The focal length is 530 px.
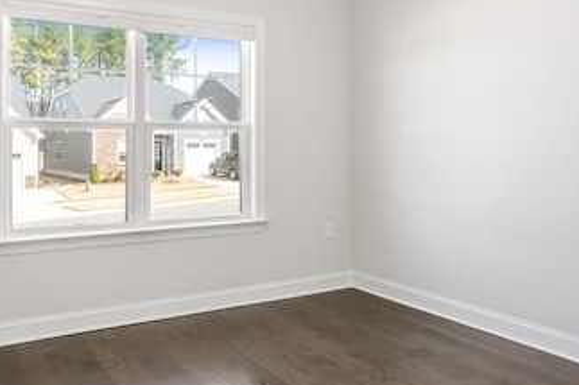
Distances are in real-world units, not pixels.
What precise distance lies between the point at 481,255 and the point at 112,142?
101 inches

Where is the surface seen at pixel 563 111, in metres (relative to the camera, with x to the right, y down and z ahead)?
(1.54, -0.47, 3.24)

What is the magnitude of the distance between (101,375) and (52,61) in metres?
1.93

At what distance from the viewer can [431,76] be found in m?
3.96

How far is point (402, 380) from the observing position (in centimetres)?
291

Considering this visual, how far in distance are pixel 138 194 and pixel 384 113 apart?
6.66 ft

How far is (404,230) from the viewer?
167 inches

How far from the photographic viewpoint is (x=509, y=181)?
3534mm

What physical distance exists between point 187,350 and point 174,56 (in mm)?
2013

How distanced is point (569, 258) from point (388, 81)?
1800 millimetres

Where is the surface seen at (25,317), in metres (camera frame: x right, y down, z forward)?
(-1.63, 0.77, 3.17)

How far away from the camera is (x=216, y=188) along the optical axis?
405 cm

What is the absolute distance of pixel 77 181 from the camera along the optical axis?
11.2ft

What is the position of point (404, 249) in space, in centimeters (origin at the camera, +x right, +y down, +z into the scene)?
(85, 43, 424)

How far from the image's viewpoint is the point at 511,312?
357cm

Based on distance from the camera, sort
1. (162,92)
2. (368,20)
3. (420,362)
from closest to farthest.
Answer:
(420,362) < (162,92) < (368,20)

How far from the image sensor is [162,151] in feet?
12.4

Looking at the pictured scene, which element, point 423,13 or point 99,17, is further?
point 423,13

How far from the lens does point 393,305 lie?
420cm

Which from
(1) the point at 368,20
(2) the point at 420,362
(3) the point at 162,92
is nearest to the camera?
(2) the point at 420,362

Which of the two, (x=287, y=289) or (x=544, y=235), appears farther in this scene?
(x=287, y=289)

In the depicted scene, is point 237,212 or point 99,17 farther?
point 237,212

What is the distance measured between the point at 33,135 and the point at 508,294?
316 cm
